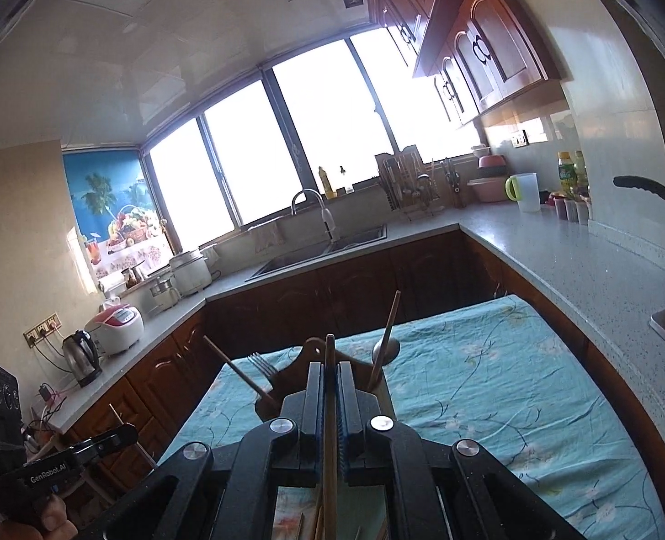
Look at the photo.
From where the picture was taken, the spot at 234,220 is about 214.1 cm away.
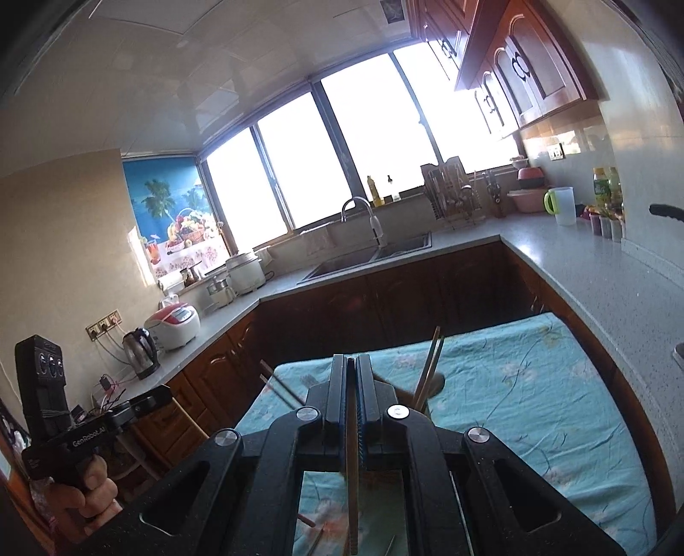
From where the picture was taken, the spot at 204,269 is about 198.4 cm away.
